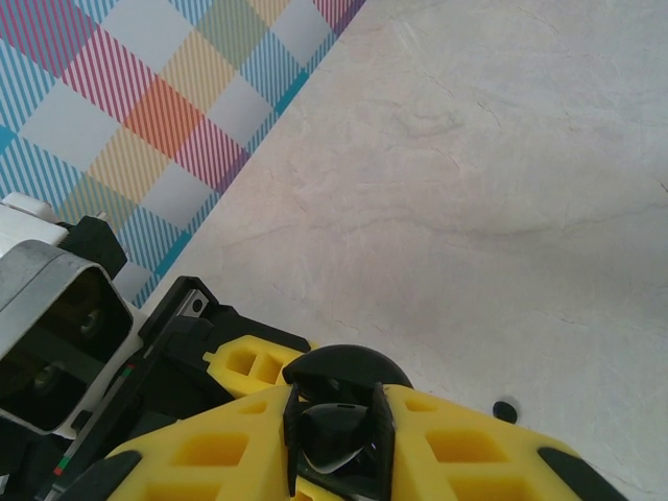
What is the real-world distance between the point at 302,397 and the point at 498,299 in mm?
227

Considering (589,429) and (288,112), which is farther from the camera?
(288,112)

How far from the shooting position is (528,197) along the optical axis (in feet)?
1.12

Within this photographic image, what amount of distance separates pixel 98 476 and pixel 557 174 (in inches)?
14.53

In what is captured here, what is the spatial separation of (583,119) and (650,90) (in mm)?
48

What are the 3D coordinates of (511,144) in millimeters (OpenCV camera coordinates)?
(169, -99, 376)

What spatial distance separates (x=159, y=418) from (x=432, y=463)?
11.5 centimetres

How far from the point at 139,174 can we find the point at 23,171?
14.4 centimetres

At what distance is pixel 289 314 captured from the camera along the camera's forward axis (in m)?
0.45

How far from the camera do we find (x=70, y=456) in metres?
0.14

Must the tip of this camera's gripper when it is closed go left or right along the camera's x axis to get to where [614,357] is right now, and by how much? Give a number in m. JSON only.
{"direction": "right", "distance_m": 0.180}

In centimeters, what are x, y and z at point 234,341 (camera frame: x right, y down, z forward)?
(-3.6, 3.5, 15.8)

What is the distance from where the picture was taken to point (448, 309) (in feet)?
1.11

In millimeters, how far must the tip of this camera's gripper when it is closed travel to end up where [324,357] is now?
38

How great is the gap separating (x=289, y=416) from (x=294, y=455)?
0.055 ft

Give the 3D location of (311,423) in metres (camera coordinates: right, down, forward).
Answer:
(-0.004, 0.039, 0.092)

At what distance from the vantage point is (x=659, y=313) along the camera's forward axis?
0.26 m

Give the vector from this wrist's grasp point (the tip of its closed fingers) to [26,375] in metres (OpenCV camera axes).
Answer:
(-0.080, -0.003, 0.012)

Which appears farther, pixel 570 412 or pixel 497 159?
pixel 497 159

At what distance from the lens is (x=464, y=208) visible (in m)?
0.38

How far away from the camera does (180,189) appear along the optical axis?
0.67 metres

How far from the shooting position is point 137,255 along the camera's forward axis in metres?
0.67

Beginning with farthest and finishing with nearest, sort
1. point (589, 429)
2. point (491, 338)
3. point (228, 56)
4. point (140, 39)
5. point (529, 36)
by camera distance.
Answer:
point (228, 56), point (140, 39), point (529, 36), point (491, 338), point (589, 429)

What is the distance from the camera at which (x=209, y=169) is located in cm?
68.5

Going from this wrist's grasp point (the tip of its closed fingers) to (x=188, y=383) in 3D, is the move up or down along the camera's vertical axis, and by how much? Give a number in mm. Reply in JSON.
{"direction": "down", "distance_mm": 19}

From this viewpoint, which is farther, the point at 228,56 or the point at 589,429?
the point at 228,56

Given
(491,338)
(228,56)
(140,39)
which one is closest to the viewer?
(491,338)
